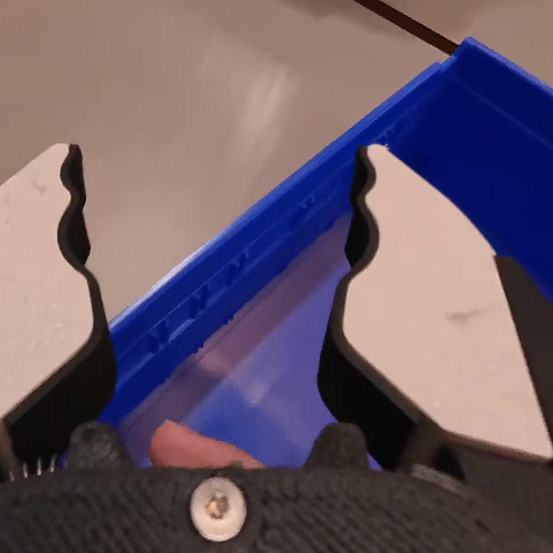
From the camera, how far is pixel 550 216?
1.024ft

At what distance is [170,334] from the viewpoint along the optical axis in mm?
218

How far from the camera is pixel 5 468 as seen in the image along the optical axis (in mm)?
66

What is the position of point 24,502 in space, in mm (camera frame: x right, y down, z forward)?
(-27, 23, 54)

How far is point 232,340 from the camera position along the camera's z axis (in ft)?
0.913

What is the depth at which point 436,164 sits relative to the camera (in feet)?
1.092

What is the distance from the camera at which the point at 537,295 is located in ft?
0.292

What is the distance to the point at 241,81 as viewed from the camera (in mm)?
352

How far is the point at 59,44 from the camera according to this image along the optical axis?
1.063 feet

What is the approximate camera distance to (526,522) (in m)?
0.064
